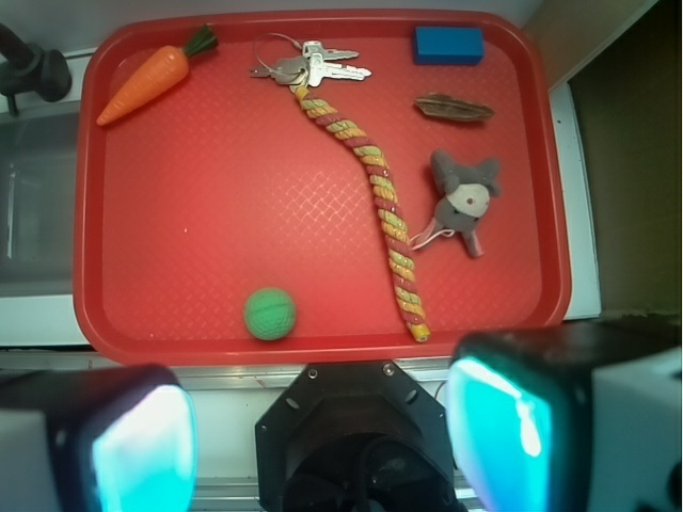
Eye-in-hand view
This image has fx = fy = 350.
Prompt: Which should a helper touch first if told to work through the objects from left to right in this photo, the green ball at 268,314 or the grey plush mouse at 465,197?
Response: the green ball

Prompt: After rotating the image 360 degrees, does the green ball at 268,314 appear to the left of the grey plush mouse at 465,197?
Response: yes

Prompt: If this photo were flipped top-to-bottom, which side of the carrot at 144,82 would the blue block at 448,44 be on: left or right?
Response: right

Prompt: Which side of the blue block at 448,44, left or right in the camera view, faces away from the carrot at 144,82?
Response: right

